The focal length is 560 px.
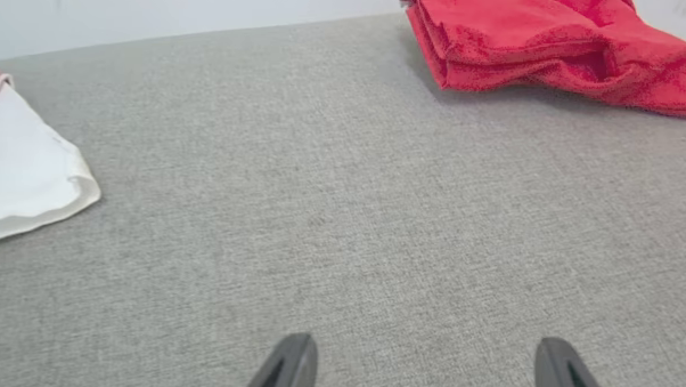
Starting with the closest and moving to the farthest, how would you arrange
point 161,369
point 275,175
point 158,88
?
point 161,369 < point 275,175 < point 158,88

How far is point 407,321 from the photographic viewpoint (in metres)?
0.187

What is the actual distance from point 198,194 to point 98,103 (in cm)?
11.9

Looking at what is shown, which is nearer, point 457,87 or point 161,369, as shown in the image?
point 161,369

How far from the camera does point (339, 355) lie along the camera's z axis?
0.180 m

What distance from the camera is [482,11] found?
1.006 feet

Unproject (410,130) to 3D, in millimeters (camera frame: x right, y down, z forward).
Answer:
(34, -31, 283)

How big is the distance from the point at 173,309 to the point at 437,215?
105 mm

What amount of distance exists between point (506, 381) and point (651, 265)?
81mm

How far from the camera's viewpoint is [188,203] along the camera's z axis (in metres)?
0.252

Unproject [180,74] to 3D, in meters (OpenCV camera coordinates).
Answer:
(-0.095, -0.069, 0.367)

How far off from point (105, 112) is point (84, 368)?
17.8 centimetres

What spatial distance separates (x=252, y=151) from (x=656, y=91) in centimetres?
21.4

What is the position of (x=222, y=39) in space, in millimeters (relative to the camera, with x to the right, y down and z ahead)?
(-79, -103, 416)

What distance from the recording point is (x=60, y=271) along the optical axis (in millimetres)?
221

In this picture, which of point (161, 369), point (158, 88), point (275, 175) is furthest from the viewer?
point (158, 88)

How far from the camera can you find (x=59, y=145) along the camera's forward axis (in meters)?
0.272

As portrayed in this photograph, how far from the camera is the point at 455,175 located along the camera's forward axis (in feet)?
0.815

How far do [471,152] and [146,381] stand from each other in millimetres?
167

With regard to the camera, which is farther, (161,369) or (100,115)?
(100,115)

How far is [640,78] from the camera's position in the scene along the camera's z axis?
0.925 ft

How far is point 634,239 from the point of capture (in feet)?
0.690
